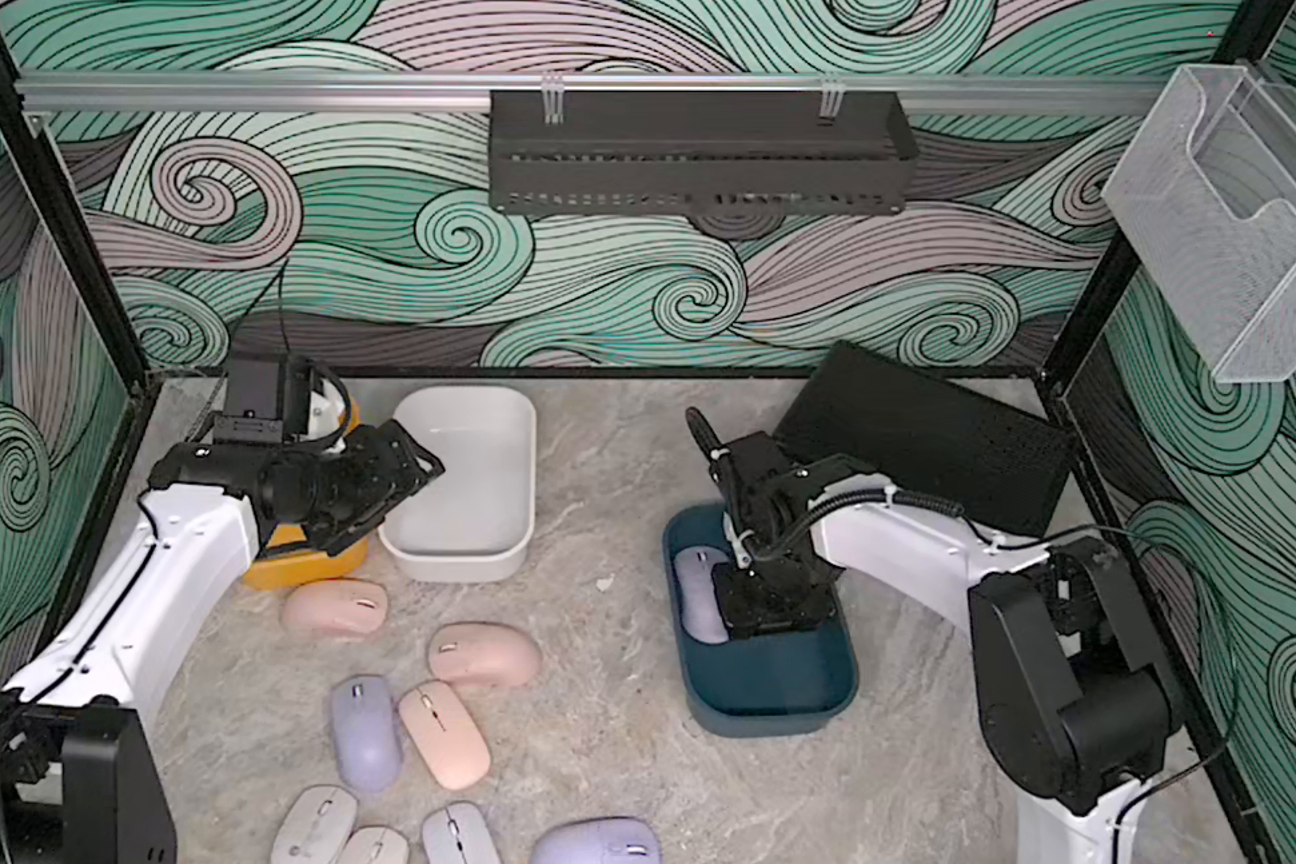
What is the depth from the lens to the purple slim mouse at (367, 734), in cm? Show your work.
Edge pixels: (367, 676), (367, 792)
Physical size ≈ 10.6 cm
Apparent size = 792 − 676 = 116 px
Focal length ≈ 970 px
Depth = focal length × physical size ÷ apparent size = 970 × 10.6 ÷ 116 = 88.6 cm
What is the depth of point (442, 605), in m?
1.024
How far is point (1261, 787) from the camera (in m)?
0.928
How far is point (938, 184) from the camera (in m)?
1.068
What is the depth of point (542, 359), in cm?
125.9
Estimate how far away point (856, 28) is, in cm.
94.3
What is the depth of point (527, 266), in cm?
116.9
